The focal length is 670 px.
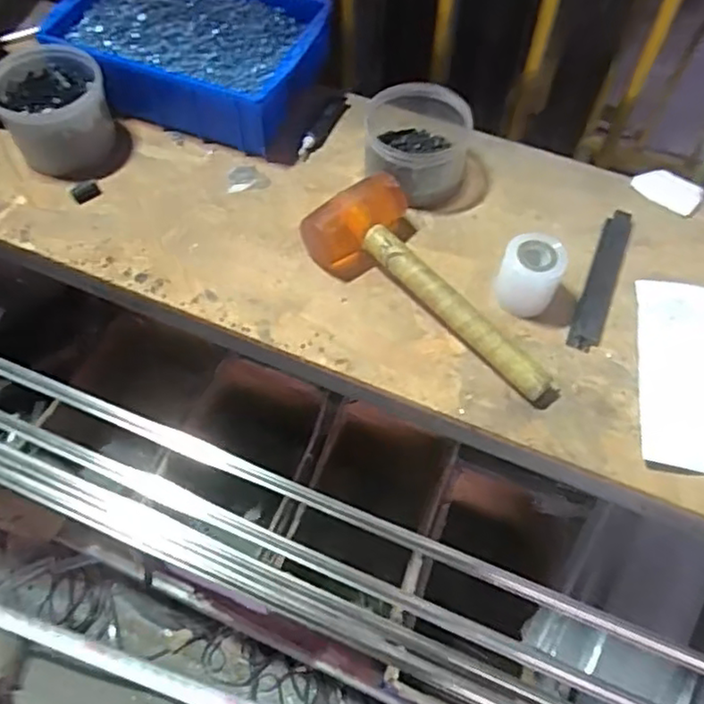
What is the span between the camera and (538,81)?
3.335 ft

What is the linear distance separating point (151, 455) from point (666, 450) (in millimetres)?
477

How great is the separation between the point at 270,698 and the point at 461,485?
562 millimetres

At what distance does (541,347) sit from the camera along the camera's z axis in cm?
65.9

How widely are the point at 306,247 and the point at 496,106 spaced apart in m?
0.54

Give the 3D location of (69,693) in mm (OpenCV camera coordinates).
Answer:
(-552, 667, 1309)

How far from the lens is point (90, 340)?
4.492ft

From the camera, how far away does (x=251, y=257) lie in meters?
0.71

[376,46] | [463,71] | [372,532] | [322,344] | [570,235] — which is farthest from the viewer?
[376,46]

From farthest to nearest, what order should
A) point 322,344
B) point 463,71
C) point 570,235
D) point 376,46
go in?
1. point 376,46
2. point 463,71
3. point 570,235
4. point 322,344

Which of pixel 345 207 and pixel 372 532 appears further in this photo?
pixel 345 207

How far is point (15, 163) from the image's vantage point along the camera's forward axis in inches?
31.17

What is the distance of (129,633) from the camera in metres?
1.35

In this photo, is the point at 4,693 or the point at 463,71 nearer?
the point at 463,71

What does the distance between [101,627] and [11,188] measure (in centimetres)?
96.6

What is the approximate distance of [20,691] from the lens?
1.30 meters

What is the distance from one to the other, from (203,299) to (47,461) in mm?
212

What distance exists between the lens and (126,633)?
1351 mm

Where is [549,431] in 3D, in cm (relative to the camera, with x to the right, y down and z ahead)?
(18.1, 7.2, 61.3)

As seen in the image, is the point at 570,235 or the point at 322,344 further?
the point at 570,235

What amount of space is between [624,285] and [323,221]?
0.32 m

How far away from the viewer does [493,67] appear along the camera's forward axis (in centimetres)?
99.6

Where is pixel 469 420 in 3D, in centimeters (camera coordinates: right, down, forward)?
(10.8, 6.3, 61.7)
